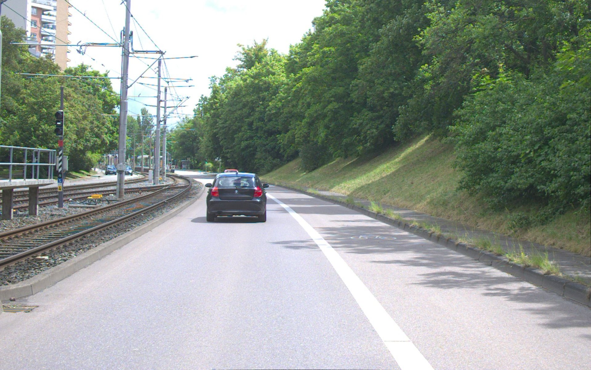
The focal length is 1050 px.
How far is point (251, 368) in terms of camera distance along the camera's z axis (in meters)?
8.14

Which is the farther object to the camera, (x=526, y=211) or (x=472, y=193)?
(x=472, y=193)

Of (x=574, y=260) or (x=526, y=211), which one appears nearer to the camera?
(x=574, y=260)

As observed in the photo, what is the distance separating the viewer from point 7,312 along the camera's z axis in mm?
10839

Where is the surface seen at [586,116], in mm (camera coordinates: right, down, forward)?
(5454, -1205, 19645)

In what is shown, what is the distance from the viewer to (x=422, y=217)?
2988 cm

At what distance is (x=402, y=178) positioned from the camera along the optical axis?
50098 millimetres

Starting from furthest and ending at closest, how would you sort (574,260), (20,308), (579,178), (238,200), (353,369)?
1. (238,200)
2. (579,178)
3. (574,260)
4. (20,308)
5. (353,369)

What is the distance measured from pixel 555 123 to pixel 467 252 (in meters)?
3.32

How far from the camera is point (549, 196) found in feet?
72.3

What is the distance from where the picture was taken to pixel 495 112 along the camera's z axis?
84.8ft

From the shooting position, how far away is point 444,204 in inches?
1280

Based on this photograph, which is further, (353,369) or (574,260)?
(574,260)

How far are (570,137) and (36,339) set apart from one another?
12.9 metres

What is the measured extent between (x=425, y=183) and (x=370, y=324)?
30.7 metres

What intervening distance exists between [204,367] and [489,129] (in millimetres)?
18085

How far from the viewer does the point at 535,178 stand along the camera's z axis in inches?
863

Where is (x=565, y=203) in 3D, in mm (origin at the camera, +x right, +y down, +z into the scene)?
(5433, 430, 21059)

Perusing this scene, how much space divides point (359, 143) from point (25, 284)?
6532 centimetres

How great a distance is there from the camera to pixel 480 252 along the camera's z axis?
18.4m

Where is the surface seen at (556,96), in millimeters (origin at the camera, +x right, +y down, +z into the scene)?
(5648, -1812, 22641)

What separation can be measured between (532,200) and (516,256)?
8.14 m

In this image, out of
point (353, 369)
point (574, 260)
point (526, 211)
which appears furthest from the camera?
point (526, 211)
